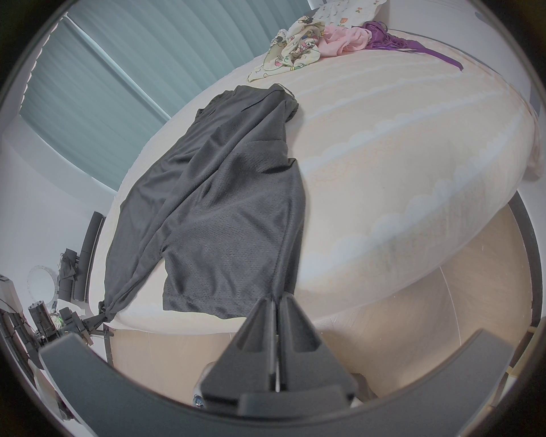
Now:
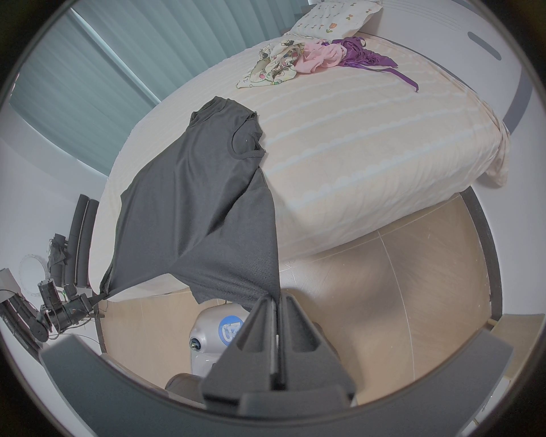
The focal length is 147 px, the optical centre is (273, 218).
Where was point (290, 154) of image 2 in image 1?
[354, 130]
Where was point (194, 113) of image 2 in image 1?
[199, 110]
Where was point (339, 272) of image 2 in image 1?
[388, 308]
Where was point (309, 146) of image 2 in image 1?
[384, 118]
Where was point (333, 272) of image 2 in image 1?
[382, 308]
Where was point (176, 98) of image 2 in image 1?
[185, 109]
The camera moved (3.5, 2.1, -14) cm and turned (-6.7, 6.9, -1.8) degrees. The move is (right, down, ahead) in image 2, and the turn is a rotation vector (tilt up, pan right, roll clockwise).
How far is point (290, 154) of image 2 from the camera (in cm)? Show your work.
Match in image 1: (354, 130)
Lens distortion: too large to triangulate
Depth by eye ≈ 25.6 cm
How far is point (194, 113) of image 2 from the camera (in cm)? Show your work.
Match in image 1: (199, 110)
Lens distortion: too large to triangulate
Depth by eye ≈ 41.7 cm
